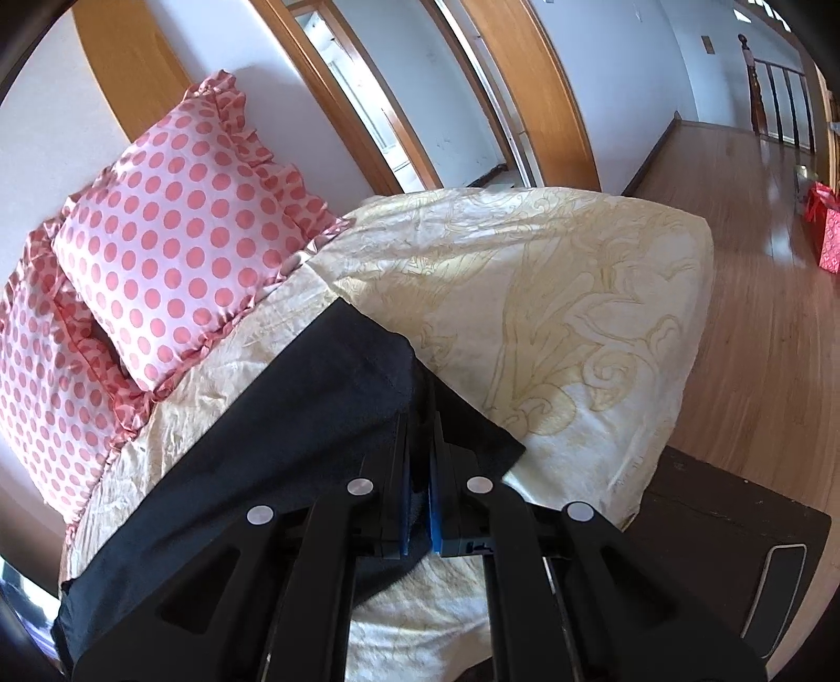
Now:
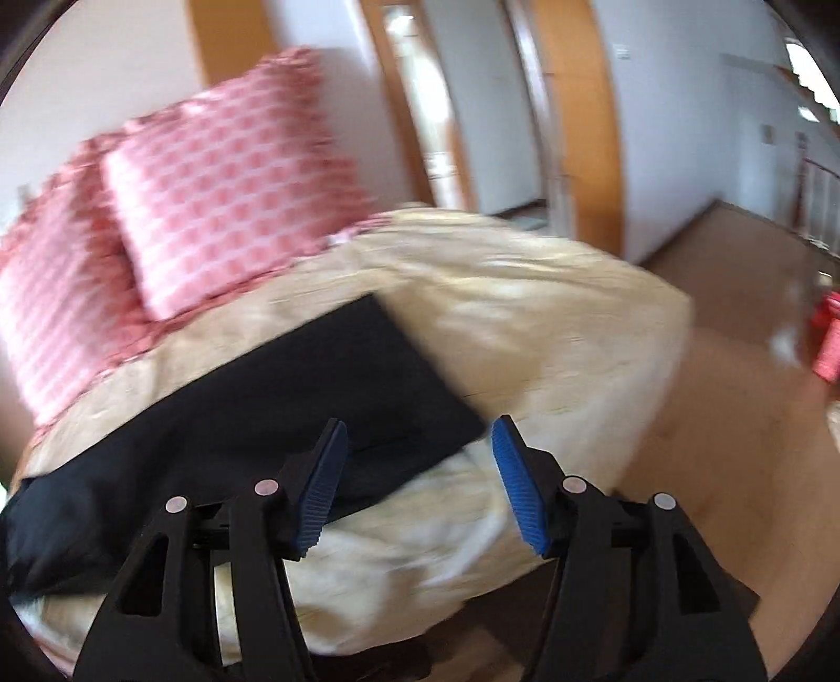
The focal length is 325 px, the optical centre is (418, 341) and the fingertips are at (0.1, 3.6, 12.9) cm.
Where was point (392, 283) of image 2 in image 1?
[370, 286]
